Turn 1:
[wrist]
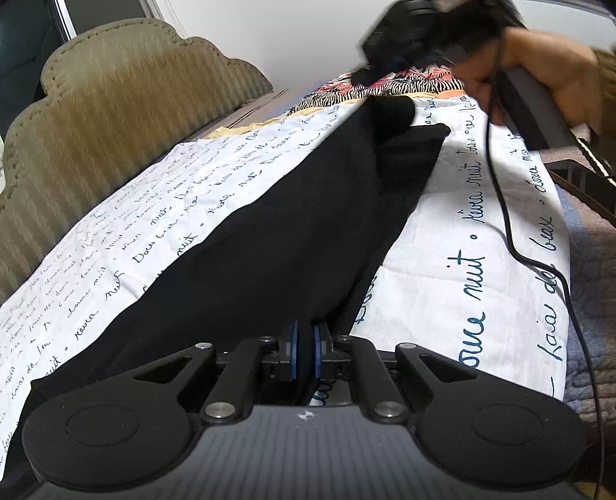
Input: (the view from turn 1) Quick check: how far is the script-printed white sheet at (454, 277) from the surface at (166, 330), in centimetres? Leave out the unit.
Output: 18.2
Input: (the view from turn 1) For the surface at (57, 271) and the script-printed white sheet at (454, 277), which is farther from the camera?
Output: surface at (57, 271)
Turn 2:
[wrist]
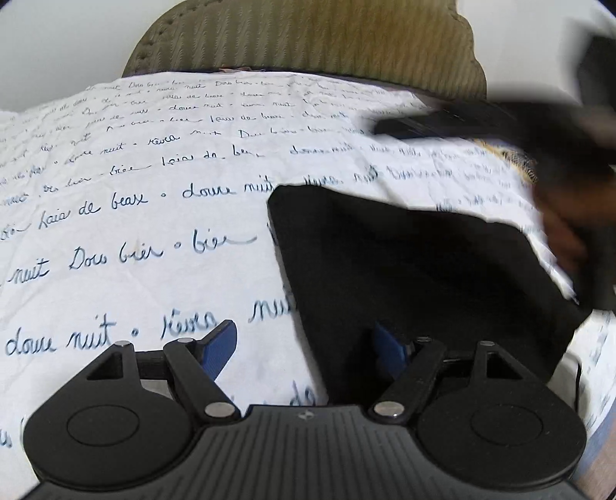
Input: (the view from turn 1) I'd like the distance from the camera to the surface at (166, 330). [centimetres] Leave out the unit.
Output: 17.1
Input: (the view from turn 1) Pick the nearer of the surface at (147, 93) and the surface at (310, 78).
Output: surface at (147, 93)
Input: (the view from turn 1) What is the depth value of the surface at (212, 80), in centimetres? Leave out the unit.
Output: 135.5
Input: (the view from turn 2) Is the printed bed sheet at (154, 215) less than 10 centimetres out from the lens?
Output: No.
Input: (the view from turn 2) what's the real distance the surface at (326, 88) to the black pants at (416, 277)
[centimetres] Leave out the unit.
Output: 56.5
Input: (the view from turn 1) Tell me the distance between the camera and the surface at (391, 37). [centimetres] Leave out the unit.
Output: 16.4
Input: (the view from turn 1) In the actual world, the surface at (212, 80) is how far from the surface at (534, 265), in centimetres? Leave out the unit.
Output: 171.8
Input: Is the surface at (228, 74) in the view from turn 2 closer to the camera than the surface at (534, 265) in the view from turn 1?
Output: No.
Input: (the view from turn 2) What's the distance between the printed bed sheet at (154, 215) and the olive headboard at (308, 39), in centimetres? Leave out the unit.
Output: 105.2
